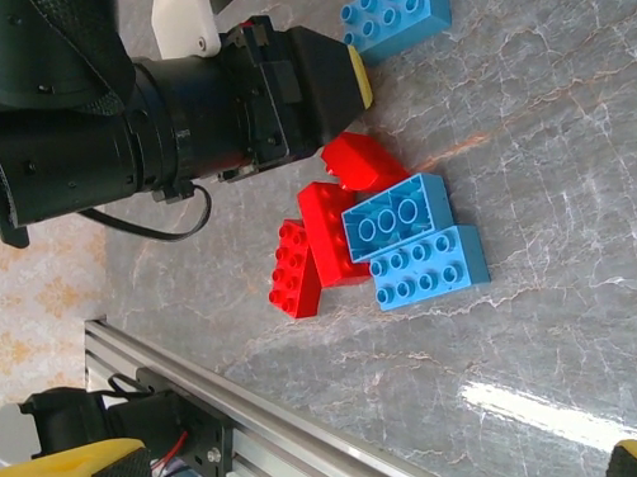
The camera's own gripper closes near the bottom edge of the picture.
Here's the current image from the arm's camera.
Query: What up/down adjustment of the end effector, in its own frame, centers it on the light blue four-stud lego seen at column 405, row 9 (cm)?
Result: Up: 8.5cm
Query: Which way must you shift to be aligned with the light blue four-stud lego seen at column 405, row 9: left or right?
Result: Right
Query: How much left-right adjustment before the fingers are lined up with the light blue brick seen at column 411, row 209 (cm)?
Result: Right: 1.9cm
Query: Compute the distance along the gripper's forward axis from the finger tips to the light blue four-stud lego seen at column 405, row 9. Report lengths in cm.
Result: 22.7cm
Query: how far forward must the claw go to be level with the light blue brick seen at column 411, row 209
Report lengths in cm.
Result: 19.3cm
